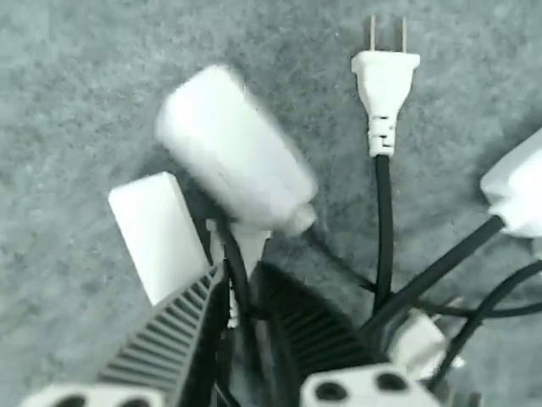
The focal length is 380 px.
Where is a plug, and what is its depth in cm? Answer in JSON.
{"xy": [384, 72], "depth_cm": 14.8}
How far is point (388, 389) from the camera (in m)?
0.073
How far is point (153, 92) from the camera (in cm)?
15.1
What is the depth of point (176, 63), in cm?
15.2
